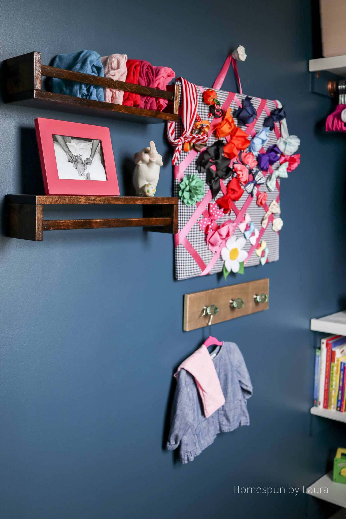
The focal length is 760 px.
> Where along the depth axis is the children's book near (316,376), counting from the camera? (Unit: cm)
274.9 centimetres.
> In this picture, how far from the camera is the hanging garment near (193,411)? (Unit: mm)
2063 millimetres.
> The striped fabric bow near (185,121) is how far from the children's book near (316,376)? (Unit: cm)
120.7 centimetres.
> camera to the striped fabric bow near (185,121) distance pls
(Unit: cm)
196.6 centimetres.
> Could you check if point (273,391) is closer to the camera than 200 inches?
Yep.
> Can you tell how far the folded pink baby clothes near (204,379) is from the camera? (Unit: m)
2.100 metres.
